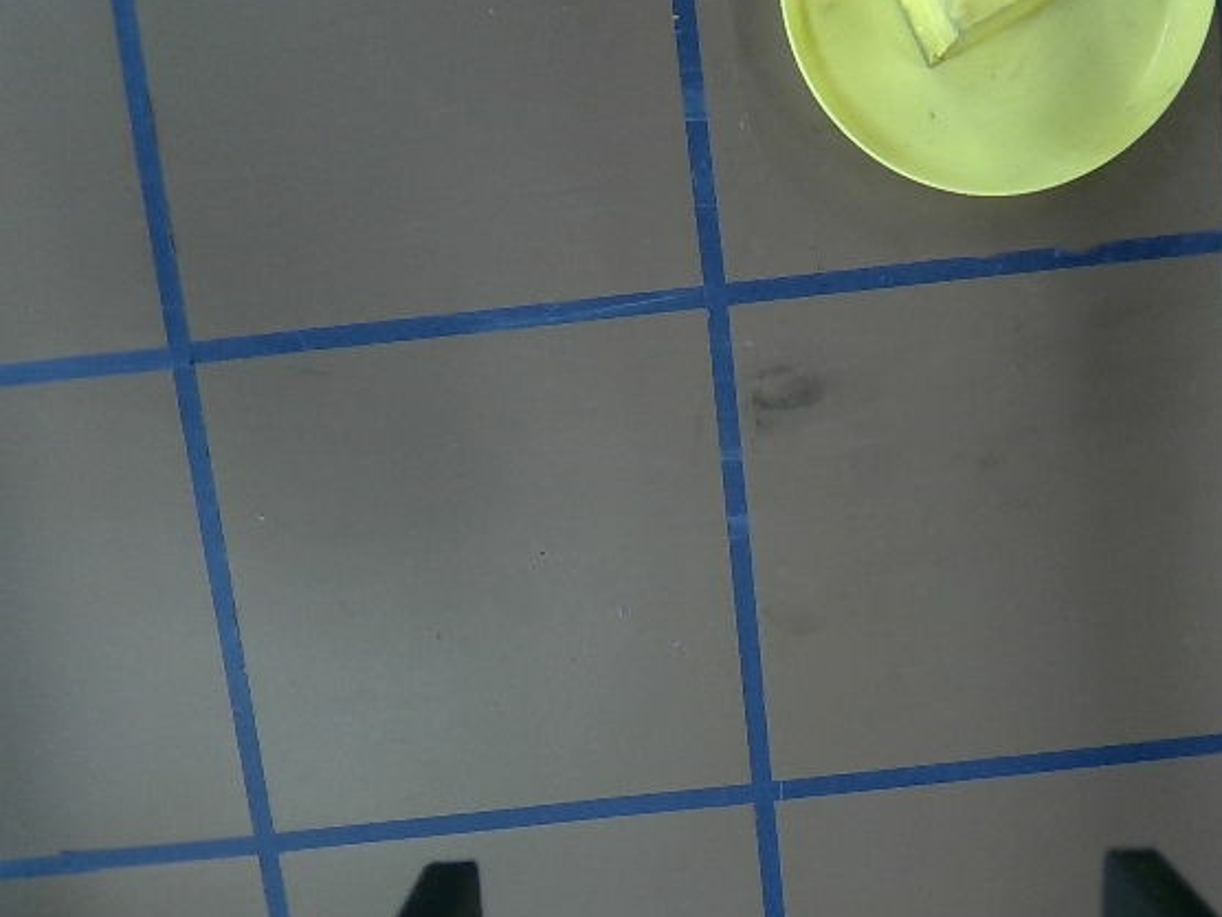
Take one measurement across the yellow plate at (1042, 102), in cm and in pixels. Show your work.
Actual size ~ 16.1 cm
Opposite edges: (807, 83), (1183, 83)
Size in pixels = 1183 - 807 = 376 px
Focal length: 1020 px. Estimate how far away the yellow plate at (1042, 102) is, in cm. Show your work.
Depth = focal length * actual size / size in pixels = 1020 * 16.1 / 376 = 43.7 cm
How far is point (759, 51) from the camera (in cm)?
44.5
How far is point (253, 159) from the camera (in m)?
0.45
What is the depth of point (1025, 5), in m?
0.44
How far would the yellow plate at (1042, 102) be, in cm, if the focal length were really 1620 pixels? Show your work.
Depth = focal length * actual size / size in pixels = 1620 * 16.1 / 376 = 69.4 cm
